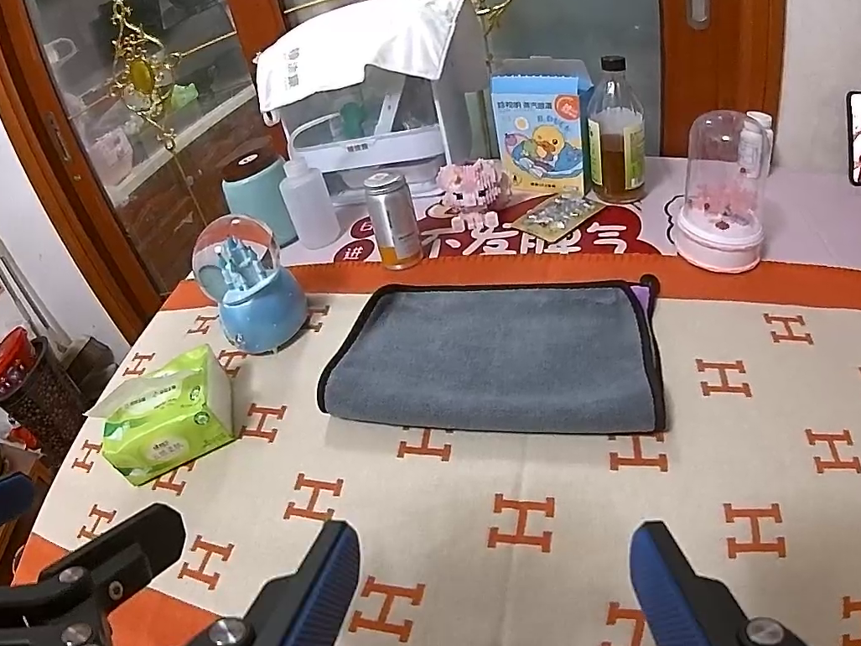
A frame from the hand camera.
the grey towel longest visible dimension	30.3 centimeters
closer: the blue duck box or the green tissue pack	the green tissue pack
